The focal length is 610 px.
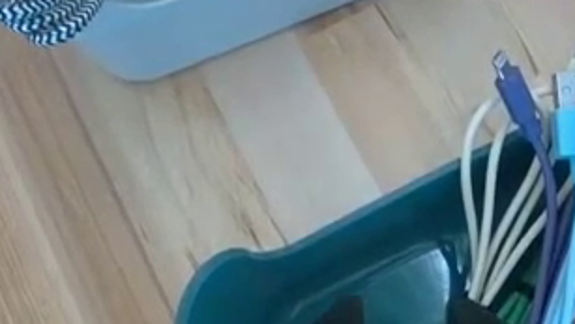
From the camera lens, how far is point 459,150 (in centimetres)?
24.8

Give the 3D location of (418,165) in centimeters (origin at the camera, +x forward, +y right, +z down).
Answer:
(24.8, 5.4, 0.2)

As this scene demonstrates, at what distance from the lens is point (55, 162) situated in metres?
0.264

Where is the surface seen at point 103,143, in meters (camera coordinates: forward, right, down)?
(0.264, -0.075, -0.007)

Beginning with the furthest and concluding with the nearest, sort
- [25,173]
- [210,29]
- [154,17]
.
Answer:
[25,173]
[210,29]
[154,17]

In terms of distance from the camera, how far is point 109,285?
24.8 centimetres

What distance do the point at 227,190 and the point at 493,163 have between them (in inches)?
4.37

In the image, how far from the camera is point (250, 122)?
260 millimetres

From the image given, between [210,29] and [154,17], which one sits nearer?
[154,17]

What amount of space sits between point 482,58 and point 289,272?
127 mm

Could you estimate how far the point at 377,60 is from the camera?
0.262 meters

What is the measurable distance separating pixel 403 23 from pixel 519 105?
9.9 cm

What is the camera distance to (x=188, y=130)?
262mm

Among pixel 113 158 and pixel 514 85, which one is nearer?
pixel 514 85

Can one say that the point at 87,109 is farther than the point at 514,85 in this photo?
Yes

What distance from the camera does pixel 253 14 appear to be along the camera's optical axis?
0.242 m

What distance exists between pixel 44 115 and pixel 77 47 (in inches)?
1.29

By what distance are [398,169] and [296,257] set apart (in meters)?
0.072

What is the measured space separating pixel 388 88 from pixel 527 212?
0.091 metres

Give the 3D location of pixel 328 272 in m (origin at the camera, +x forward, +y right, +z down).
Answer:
(0.224, 0.016, 0.041)

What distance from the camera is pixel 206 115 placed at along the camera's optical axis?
0.263 meters

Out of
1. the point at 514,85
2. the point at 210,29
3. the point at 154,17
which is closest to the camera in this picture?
the point at 514,85

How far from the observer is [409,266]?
232mm
